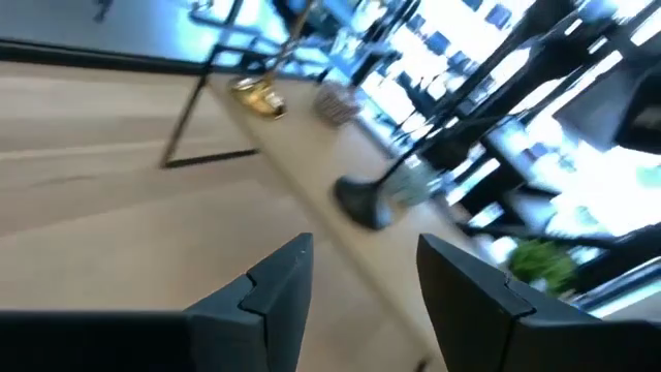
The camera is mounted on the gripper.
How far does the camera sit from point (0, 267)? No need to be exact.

27 cm from the camera.

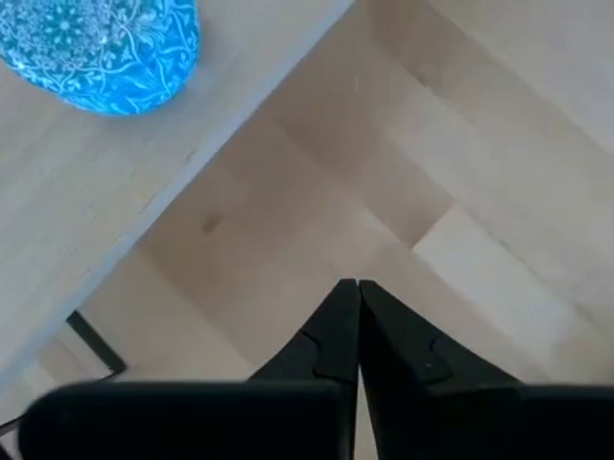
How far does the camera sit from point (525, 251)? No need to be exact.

28 cm from the camera.

